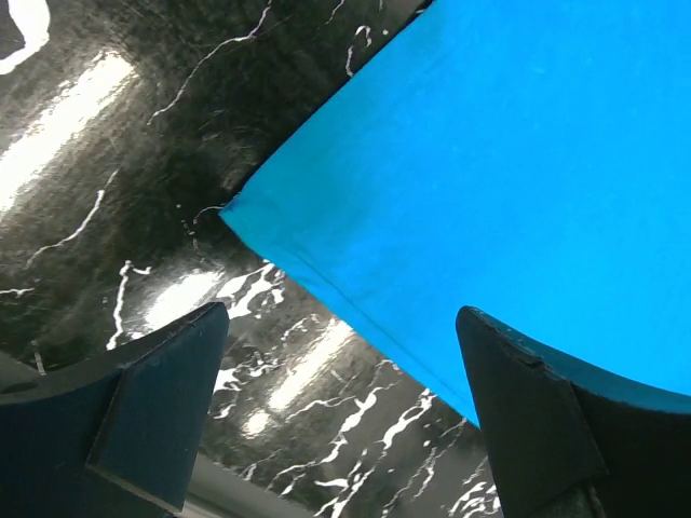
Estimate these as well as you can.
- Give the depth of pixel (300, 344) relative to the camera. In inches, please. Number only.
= 8.9
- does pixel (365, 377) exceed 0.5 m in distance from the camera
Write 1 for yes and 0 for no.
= 0
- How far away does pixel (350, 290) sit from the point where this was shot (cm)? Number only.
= 22.1
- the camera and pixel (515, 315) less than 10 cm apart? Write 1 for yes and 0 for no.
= 0
